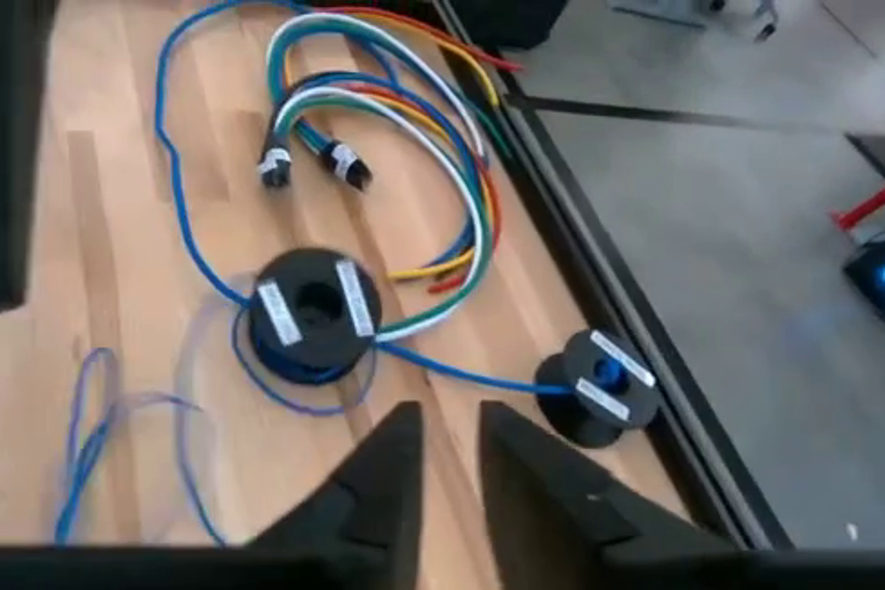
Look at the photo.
right of the claw: the black round spool seen at (312, 361)?
Options: No | Yes
Answer: No
How far ahead of the fingertips, in the direction they point, is the black round spool seen at (312, 361)?
Options: 72 centimeters | 35 centimeters | 17 centimeters | 148 centimeters
Answer: 17 centimeters
